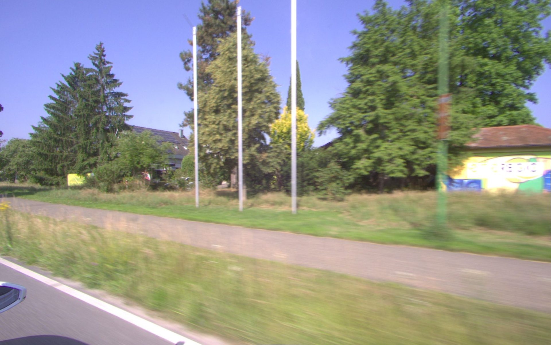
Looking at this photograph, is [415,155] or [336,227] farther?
[415,155]

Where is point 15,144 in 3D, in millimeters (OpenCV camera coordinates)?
(-38899, -4749, 42002)

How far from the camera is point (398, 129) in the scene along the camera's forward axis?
47.2ft

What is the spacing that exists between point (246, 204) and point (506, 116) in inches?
697

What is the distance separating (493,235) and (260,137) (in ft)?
36.8

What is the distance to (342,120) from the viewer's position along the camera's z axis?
46.0 ft

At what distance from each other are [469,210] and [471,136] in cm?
830

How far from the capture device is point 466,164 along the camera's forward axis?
1524cm

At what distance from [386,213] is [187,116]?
19136 millimetres

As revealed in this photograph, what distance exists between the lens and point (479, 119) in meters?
17.1

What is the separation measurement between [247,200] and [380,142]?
23.1ft

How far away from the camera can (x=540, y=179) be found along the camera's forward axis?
13853mm

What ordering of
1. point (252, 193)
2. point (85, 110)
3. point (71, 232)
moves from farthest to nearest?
point (85, 110), point (252, 193), point (71, 232)

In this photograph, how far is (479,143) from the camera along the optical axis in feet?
49.2

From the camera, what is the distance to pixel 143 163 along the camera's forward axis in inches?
804

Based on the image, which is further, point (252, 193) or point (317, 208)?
point (252, 193)

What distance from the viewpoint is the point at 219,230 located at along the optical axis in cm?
776

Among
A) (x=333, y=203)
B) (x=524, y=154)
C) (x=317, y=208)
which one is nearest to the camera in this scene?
(x=317, y=208)

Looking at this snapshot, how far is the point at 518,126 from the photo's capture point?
60.2 ft

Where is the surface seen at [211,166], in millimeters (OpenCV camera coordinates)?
(-3457, -569, 15264)

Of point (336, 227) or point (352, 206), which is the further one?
point (352, 206)

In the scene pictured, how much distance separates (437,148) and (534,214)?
25.3 feet

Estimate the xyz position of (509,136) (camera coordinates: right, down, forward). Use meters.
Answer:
(12.26, -2.06, 14.76)
